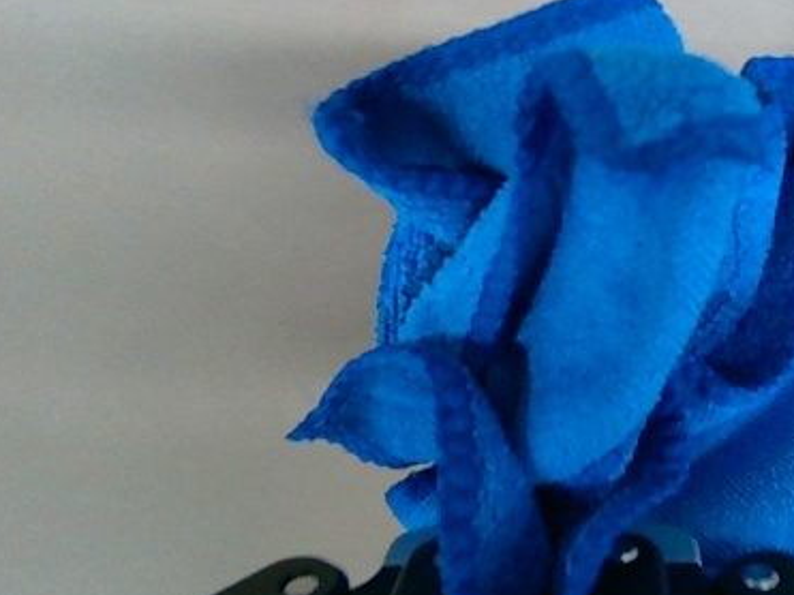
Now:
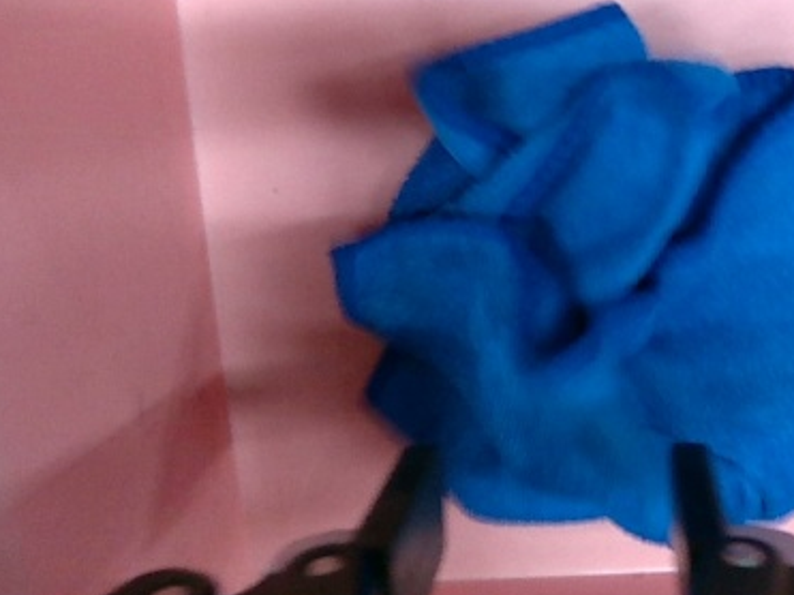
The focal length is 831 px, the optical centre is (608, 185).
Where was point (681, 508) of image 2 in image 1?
on the gripper
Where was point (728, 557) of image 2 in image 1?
on the gripper
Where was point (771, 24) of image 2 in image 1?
out of view
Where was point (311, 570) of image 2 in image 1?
on the gripper
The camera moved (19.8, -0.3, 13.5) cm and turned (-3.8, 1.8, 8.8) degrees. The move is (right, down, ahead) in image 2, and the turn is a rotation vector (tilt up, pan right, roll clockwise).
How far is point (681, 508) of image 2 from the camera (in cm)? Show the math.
Match in image 1: it moves with the camera, so can't triangulate
Estimated depth ≈ 13.3 cm
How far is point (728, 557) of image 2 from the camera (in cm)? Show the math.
Match in image 1: it moves with the camera, so can't triangulate
Estimated depth ≈ 11.5 cm
